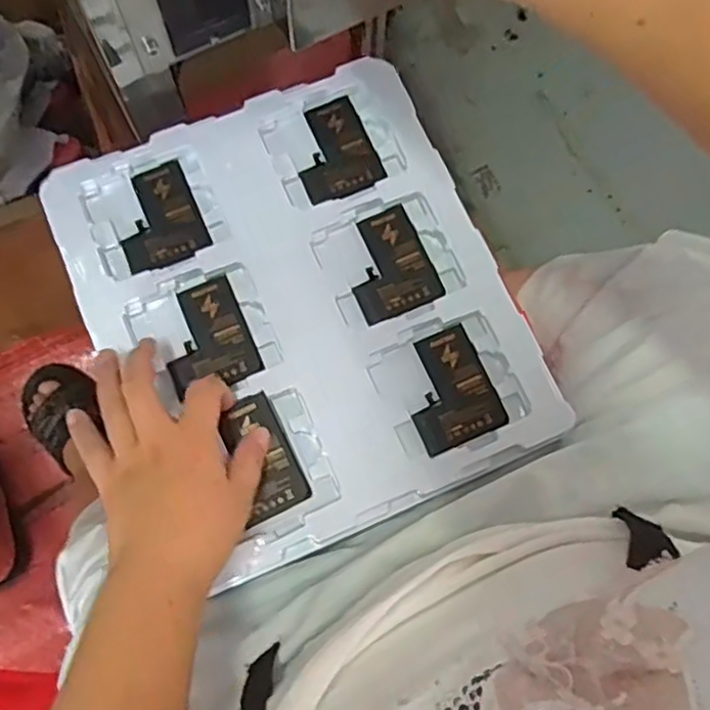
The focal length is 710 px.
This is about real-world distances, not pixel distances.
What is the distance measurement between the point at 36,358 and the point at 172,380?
608 millimetres

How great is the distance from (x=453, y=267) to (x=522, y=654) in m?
0.32

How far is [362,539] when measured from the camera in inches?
18.87

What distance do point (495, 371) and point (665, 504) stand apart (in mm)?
135

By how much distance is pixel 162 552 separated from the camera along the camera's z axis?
1.187ft

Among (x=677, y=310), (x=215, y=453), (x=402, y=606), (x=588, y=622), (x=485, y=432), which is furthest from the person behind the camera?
(x=677, y=310)

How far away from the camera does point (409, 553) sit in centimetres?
43.9

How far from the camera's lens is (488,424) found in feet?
1.57

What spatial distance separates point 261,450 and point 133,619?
136 mm

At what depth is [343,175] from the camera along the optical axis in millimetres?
525

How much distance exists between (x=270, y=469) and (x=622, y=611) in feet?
0.87

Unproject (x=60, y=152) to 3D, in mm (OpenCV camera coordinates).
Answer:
(-330, -227, 794)

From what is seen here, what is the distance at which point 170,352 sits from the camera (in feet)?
1.60

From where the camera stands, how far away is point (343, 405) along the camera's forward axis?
1.569 feet

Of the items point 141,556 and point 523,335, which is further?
point 523,335

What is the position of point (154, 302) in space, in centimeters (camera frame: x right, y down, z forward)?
(-14.0, -3.7, 49.4)

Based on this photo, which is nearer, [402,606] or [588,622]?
[588,622]

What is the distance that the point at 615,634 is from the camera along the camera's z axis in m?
0.23

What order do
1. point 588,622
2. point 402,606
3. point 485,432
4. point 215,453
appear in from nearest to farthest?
point 588,622 < point 402,606 < point 215,453 < point 485,432

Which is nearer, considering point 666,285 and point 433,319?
point 433,319

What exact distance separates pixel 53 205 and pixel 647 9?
0.41 meters

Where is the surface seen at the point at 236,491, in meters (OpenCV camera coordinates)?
(-0.069, 0.079, 0.411)

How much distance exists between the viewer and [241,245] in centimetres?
50.3
